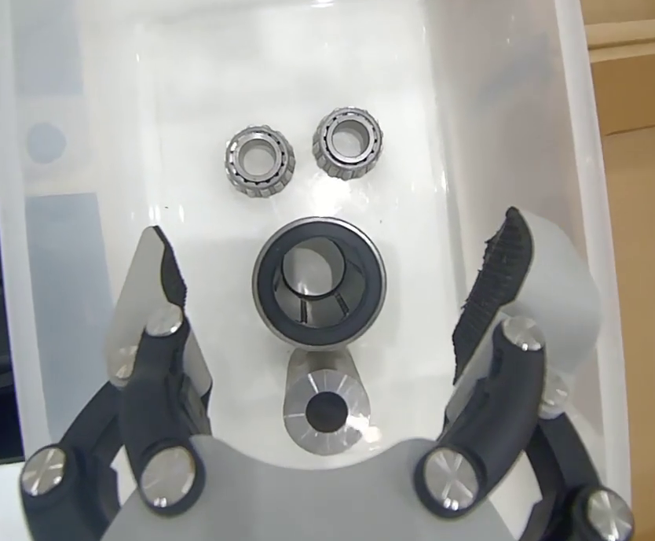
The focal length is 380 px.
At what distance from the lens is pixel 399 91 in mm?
203

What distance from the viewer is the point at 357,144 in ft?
0.66

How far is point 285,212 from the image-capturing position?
8.21 inches

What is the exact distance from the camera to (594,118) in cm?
11.5

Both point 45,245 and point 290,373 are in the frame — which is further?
point 290,373

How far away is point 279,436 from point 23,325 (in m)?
0.15

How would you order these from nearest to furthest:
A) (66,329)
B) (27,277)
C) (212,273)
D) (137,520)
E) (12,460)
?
(137,520) < (27,277) < (66,329) < (212,273) < (12,460)

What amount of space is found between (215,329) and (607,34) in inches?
9.19

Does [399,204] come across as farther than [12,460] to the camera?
No

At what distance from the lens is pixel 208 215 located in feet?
0.68

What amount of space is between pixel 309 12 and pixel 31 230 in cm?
17.8

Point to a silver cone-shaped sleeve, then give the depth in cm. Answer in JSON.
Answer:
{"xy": [324, 408], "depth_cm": 16.9}

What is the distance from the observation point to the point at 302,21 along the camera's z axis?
0.20 metres

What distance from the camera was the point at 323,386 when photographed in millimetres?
168

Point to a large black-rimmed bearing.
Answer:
[316,279]

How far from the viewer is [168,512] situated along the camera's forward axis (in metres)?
0.06

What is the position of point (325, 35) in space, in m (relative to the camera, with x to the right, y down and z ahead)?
(-0.002, -0.134, 0.198)

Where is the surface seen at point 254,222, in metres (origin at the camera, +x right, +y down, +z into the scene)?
(-0.041, -0.026, 0.208)

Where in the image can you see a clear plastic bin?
(512, 79)

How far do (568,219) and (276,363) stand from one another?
0.16 m
